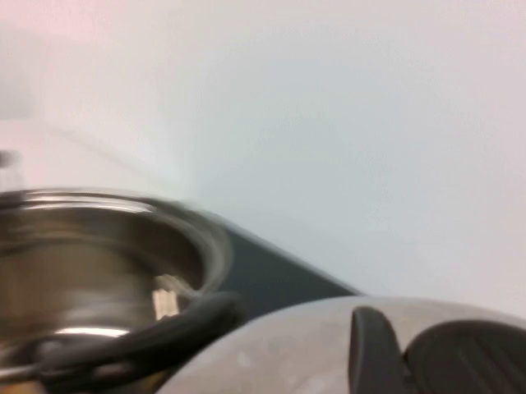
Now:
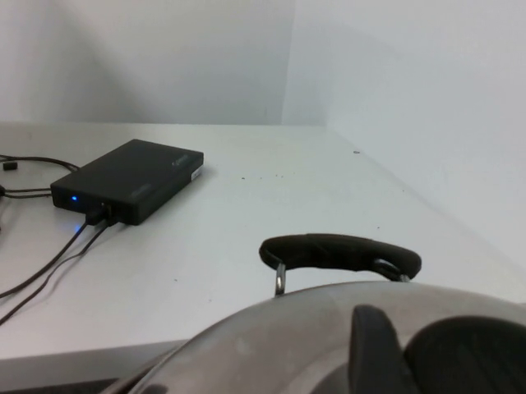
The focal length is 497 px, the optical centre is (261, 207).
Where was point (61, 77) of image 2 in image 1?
out of view
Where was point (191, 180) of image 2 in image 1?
out of view
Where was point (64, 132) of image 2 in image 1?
out of view
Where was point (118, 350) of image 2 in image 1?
out of view
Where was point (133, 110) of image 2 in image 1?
out of view
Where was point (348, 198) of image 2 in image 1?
[53, 155]
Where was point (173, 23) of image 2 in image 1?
out of view
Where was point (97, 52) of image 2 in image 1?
out of view
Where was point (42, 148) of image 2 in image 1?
out of view
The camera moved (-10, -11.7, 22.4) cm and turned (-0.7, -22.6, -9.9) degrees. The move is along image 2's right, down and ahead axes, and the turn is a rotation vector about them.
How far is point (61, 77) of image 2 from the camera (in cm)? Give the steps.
In image 1: out of view, so can't triangulate
Depth by eye ≈ 96.3 cm
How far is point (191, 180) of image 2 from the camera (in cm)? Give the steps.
In image 1: out of view, so can't triangulate
Depth by eye ≈ 69.4 cm
